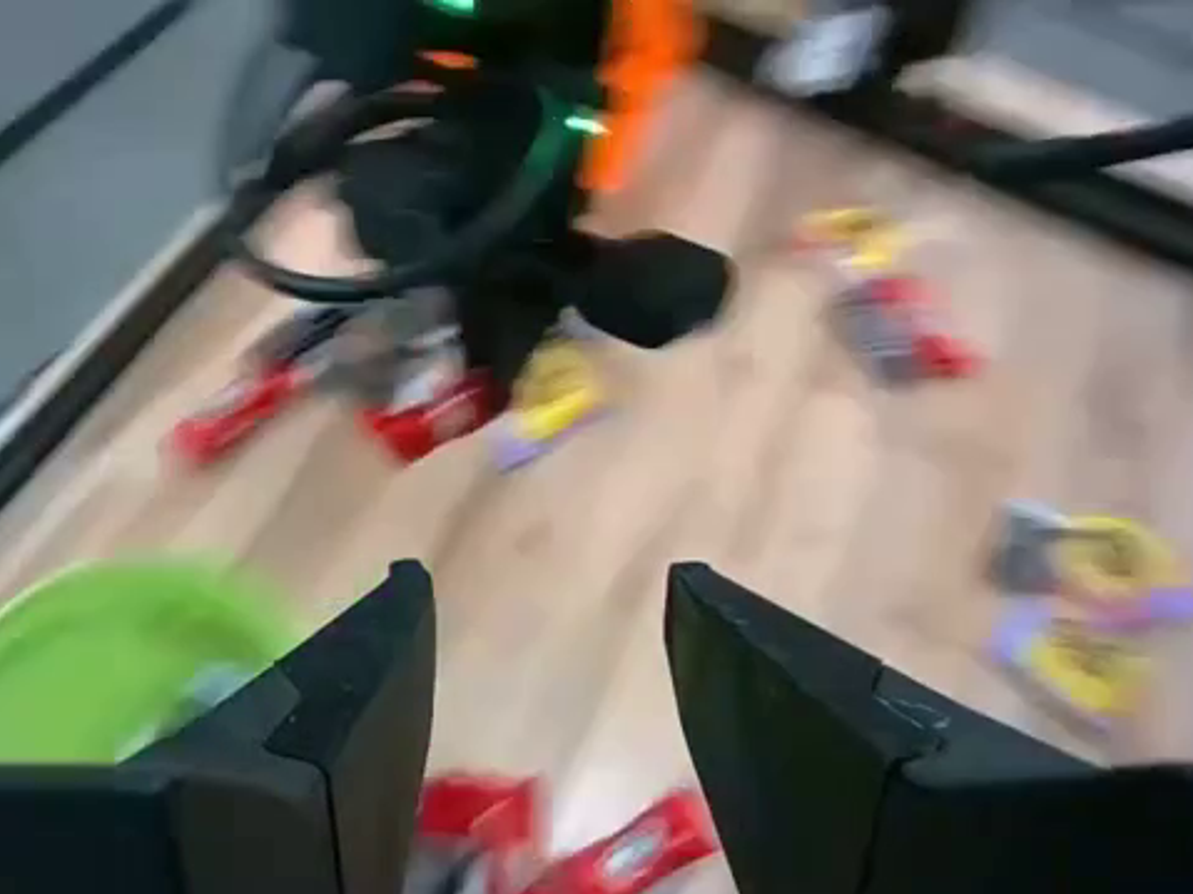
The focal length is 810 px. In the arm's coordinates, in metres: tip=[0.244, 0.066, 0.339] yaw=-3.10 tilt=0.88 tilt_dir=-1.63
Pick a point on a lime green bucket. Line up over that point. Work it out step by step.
Lime green bucket: at (93, 663)
Spot straight below the gripper: (423, 839)
Offset right in the picture ≈ -0.161 m
Offset up in the picture ≈ 0.069 m
Picture right, in the arm's axes = (cos(yaw), sin(yaw)) = (cos(-3.10), sin(-3.10)) = (-0.999, -0.042)
Picture up, in the arm's axes = (-sin(yaw), cos(yaw)) = (0.042, -0.999)
Move = offset right × picture right + offset up × picture up = -0.161 × (-0.999, -0.042) + 0.069 × (0.042, -0.999) = (0.164, -0.062) m
New position = tip + move = (0.244, 0.066) + (0.164, -0.062) = (0.408, 0.004) m
Length of the move = √(0.164² + (-0.062)²) = 0.175 m
Lined up before the move (within 0.02 m)? 0.175 ≥ 0.02, so no
